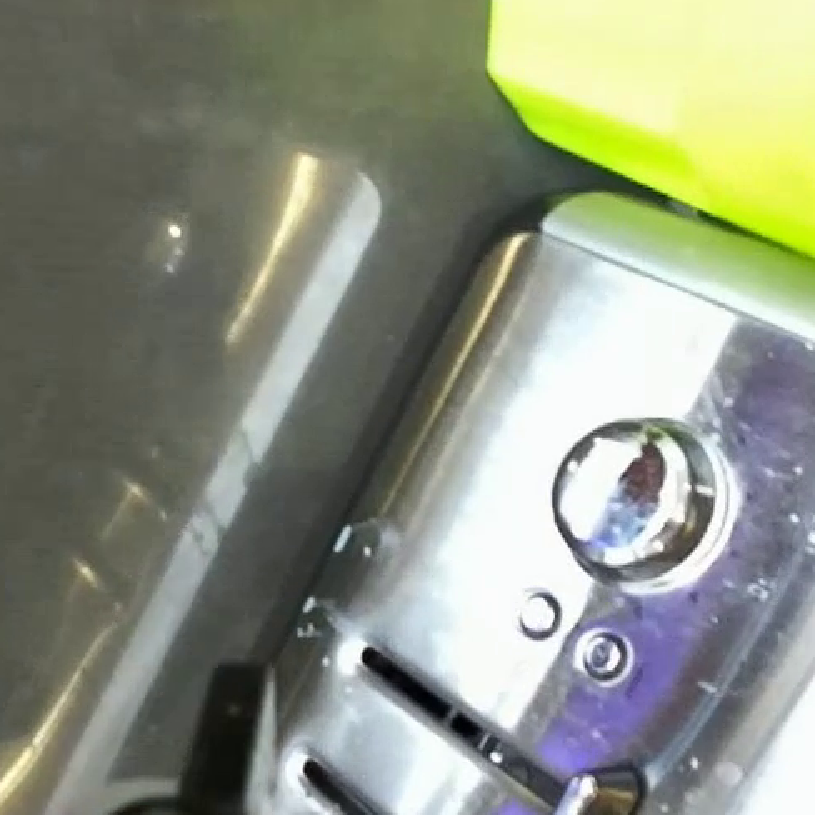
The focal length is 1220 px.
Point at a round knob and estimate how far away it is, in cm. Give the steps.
Position in the image: (637, 502)
Edge pixels: (567, 545), (705, 452)
Size in pixels = √((705 - 567)² + (545 - 452)²) = 166 px
Physical size ≈ 3.5 cm
Distance = focal length × physical size / size in pixels = 1220 × 3.5 / 166 = 25.7 cm
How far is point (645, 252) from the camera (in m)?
0.285
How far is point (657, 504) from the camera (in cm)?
25.9
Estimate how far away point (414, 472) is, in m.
0.315
